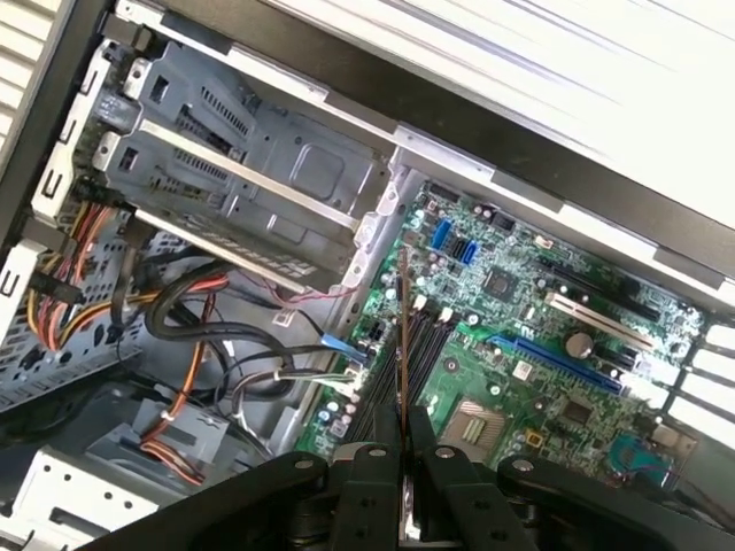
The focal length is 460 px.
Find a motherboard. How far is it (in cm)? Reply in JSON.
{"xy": [549, 355], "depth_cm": 33.9}
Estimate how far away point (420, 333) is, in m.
0.340
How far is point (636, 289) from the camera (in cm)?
33.9
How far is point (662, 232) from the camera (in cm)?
18.5
